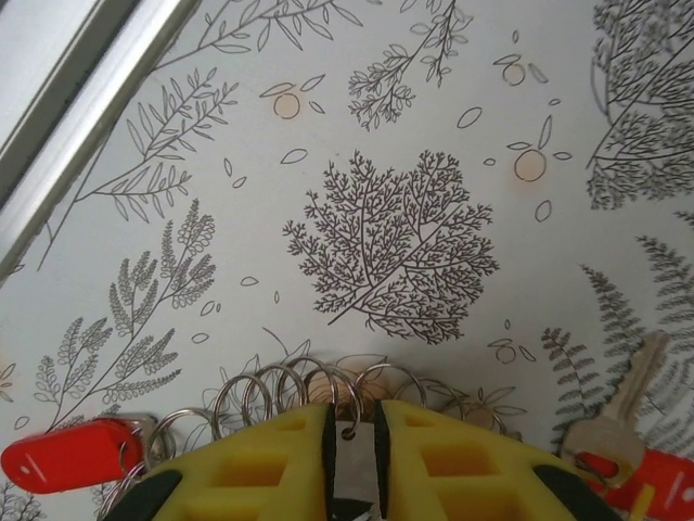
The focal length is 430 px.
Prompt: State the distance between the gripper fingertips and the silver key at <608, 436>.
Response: Something like 9.3 cm.

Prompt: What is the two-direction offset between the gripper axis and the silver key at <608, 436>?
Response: It's 8.1 cm to the right and 3.6 cm down in the gripper's frame.

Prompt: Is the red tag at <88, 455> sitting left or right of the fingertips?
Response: Going by the photo, left.

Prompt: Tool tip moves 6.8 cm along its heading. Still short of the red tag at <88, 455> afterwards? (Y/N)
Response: N

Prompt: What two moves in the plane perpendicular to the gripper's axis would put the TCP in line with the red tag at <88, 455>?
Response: In the tool frame, pointing the fingers straight at the red tag at <88, 455> calls for a shift of 8.7 cm to the left and 4.5 cm down.

